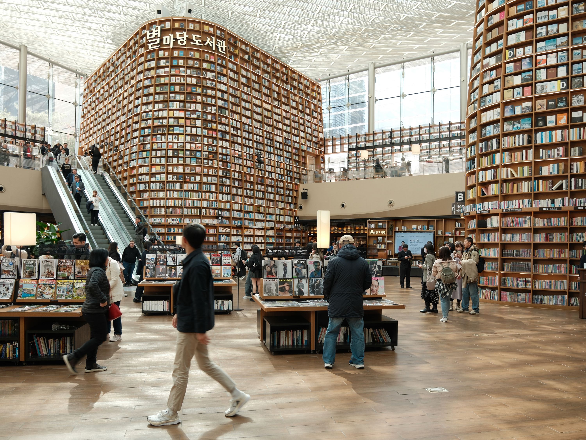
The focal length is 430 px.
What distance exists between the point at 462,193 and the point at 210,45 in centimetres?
1012

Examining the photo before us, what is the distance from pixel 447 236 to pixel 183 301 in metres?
14.8

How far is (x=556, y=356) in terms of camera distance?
16.1 feet

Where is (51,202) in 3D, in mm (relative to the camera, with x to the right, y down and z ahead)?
(-7456, -528, 13383)

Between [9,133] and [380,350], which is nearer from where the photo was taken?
[380,350]

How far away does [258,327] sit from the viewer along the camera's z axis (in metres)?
5.80

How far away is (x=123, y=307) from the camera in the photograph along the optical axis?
319 inches

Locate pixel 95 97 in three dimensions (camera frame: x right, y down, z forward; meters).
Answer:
(-8.46, -5.25, 18.61)

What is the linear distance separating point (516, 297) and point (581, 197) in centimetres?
229

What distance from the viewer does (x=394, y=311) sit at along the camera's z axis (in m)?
8.05

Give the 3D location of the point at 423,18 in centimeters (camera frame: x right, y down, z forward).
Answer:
(527, -812, 1745)

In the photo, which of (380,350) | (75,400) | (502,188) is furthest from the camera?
(502,188)

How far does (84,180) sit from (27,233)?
9.79 m

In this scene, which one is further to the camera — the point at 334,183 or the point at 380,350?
the point at 334,183

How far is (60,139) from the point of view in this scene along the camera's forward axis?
76.5 feet

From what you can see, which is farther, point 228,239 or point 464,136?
point 464,136

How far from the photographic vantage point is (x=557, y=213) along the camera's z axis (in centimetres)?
853

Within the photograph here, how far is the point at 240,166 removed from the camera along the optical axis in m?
16.7

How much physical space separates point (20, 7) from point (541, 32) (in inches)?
709

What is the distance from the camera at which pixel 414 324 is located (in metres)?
6.83

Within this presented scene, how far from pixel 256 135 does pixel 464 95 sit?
11.1m

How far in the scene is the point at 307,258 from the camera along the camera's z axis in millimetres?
7152

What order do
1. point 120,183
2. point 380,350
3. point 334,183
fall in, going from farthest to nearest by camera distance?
point 334,183 > point 120,183 > point 380,350
